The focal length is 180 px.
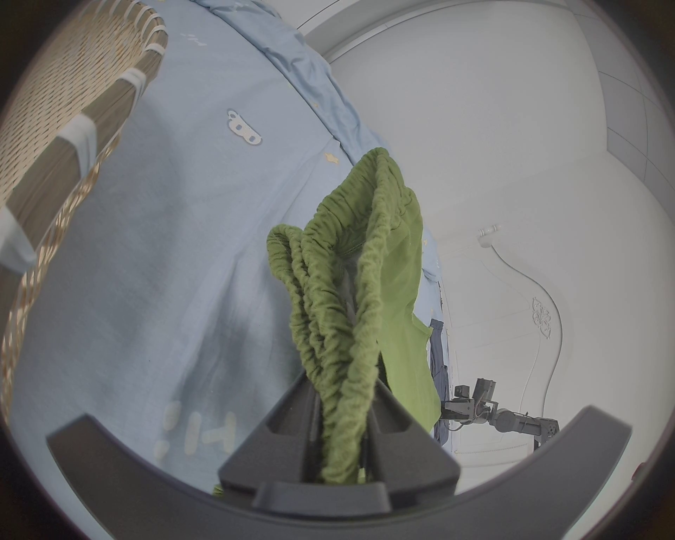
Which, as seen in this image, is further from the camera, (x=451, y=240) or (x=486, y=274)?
(x=451, y=240)

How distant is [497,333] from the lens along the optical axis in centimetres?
73.1

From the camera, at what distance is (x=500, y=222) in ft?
3.44

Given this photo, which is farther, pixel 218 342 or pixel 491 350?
pixel 491 350

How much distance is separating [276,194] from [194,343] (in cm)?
14.5

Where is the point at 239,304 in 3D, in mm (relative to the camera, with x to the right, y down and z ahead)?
(-64, 22, 109)

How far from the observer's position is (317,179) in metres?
0.25

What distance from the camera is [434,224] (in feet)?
4.79

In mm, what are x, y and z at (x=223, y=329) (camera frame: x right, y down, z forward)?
(-68, 35, 95)

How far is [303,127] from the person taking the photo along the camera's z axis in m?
0.27

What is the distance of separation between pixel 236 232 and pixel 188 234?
3.5 cm

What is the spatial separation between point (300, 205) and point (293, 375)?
0.549ft

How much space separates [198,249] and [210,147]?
9.5 centimetres

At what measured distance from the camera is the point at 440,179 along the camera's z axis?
1353 mm

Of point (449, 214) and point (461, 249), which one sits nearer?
point (461, 249)

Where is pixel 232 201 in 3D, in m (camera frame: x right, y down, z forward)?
(-0.081, -0.053, 0.124)

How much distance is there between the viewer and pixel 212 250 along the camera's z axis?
0.337ft

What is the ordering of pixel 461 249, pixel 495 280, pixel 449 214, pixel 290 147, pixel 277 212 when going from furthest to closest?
pixel 449 214, pixel 461 249, pixel 495 280, pixel 290 147, pixel 277 212

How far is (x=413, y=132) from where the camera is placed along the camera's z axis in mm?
1110

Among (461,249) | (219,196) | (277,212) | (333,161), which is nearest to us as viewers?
(219,196)

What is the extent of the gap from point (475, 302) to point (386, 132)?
4.373 feet

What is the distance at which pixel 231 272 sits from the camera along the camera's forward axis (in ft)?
0.36

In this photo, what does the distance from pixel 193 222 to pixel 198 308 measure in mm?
55
